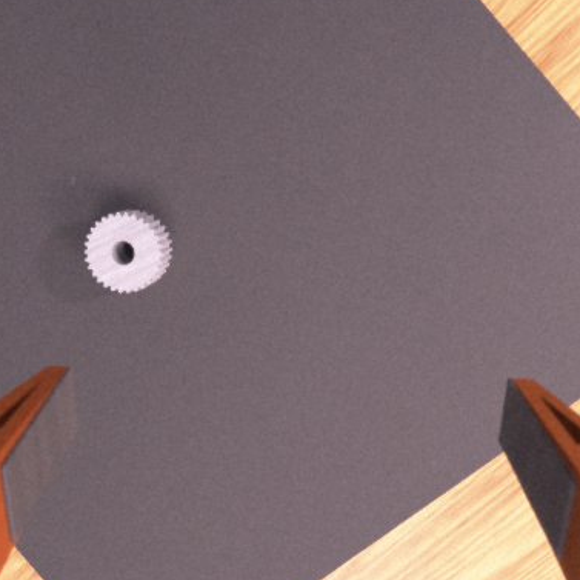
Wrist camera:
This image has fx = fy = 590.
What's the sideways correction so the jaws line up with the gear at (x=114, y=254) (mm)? 71 millimetres to the left
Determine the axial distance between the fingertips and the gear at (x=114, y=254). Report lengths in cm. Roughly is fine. 10 centimetres
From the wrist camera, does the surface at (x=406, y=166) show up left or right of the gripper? right
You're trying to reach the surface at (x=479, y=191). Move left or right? right
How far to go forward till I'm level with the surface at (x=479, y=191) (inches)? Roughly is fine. 4 inches
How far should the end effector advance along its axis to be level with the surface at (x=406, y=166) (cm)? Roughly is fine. 10 centimetres
